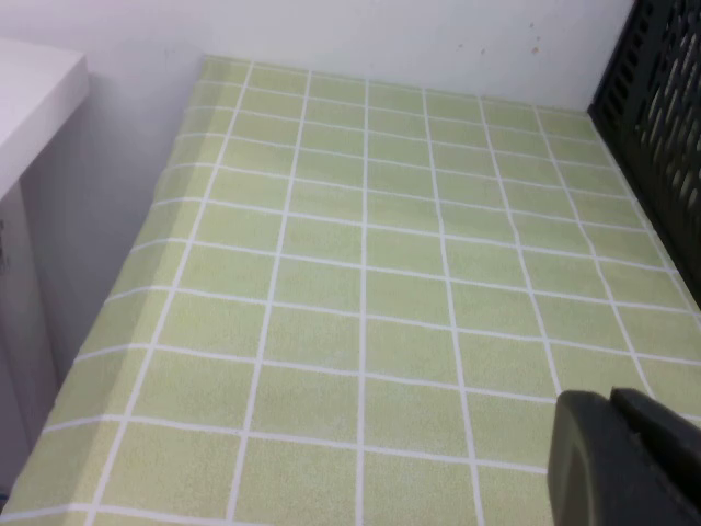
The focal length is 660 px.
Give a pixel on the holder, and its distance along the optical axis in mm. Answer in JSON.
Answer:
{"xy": [657, 99], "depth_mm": 494}

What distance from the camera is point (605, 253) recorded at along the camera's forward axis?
42.9cm

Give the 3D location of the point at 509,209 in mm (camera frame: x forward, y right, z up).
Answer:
(452, 106, 40)

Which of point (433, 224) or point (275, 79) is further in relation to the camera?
point (275, 79)

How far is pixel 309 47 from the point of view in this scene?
0.567 metres

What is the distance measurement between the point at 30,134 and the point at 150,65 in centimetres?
13.4

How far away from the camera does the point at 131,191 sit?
2.130 feet

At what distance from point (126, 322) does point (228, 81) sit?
0.280m

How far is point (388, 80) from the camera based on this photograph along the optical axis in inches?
23.04

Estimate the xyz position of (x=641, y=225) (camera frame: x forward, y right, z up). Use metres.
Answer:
(0.464, 0.199, 0.031)

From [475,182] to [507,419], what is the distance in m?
0.211

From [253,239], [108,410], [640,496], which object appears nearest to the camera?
[640,496]

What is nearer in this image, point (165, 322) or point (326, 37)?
point (165, 322)

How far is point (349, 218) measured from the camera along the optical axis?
0.414m

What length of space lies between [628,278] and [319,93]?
0.281 metres

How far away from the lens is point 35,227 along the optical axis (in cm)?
67.6

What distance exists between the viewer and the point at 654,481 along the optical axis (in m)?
0.085

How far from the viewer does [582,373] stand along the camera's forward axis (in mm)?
341
